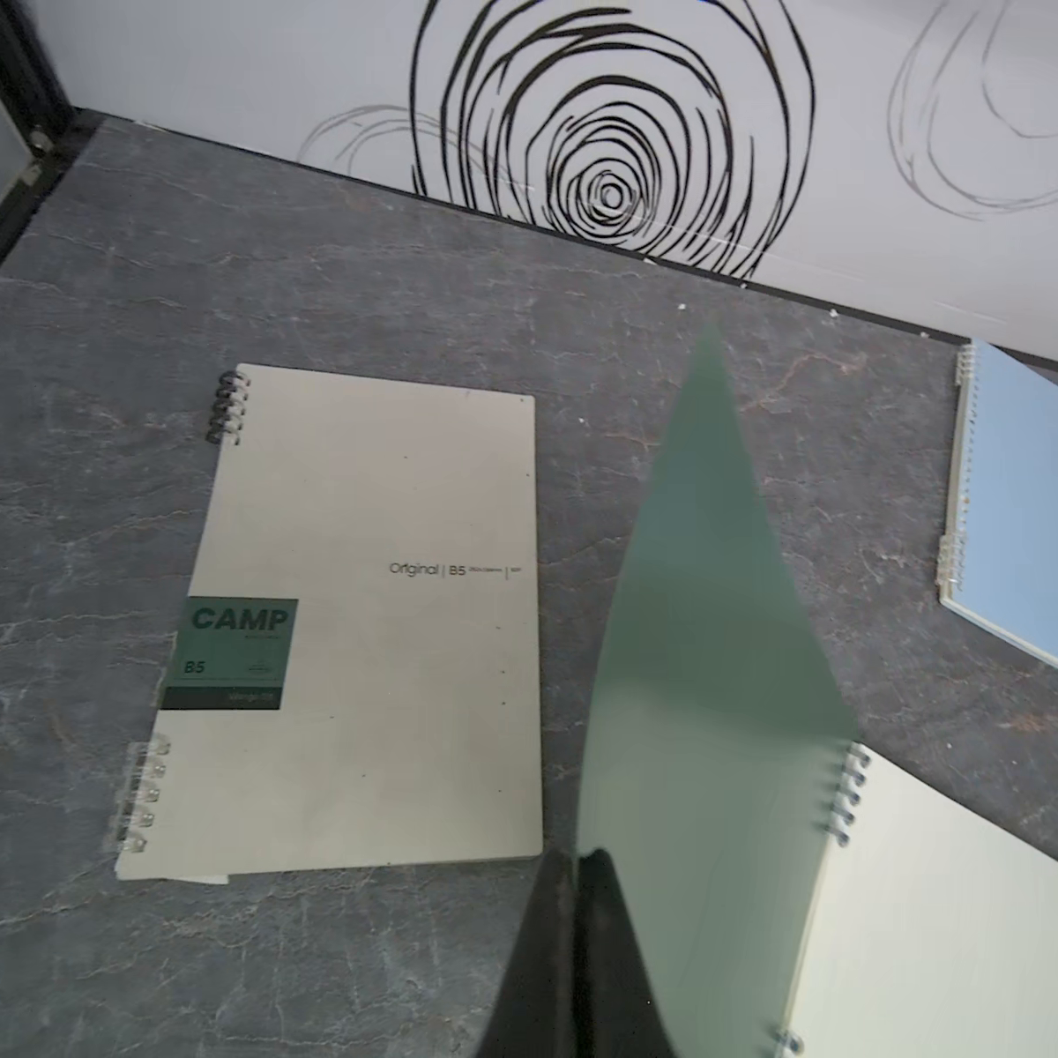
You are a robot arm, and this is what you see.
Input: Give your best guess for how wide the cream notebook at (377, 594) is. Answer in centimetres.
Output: Around 18.5 centimeters across.
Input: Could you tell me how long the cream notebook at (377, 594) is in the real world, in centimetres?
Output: 26.2 centimeters, roughly.
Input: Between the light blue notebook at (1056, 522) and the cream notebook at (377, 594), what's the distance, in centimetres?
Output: Around 51.3 centimeters.
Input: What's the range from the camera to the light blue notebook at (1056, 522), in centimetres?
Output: Depth: 47.1 centimeters.
